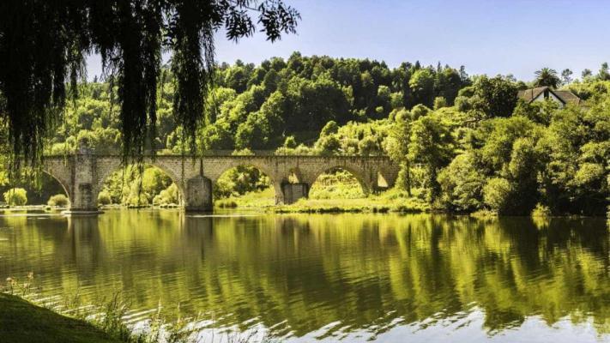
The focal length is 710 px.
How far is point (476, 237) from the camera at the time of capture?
111 feet

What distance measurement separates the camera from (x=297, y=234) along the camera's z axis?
1527 inches

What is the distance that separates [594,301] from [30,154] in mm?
13683

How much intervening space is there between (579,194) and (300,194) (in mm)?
32519

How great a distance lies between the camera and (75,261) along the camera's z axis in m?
27.2

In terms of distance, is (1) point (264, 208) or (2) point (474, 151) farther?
(1) point (264, 208)

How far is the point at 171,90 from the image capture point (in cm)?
833

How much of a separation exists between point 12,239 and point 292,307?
25405 mm

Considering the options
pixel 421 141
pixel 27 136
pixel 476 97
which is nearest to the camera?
pixel 27 136

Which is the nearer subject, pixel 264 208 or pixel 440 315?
pixel 440 315

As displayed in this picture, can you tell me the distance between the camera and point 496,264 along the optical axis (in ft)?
78.7

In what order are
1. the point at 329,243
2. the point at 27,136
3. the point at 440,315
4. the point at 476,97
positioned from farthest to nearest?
1. the point at 476,97
2. the point at 329,243
3. the point at 440,315
4. the point at 27,136

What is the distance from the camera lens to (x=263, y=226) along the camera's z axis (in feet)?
149

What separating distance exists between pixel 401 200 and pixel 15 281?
5099 cm

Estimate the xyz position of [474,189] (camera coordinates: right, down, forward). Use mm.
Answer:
(12394, 1346, 51875)

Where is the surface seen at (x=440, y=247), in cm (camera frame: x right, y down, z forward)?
(571, 320, 2994)

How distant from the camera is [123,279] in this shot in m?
22.1

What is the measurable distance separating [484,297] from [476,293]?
51 cm

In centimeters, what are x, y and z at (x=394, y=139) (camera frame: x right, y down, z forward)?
(835, -301, 6656)

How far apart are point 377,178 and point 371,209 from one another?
50.8 ft

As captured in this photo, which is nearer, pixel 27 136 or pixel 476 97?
pixel 27 136

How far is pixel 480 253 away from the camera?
1074 inches

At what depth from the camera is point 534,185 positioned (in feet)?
159
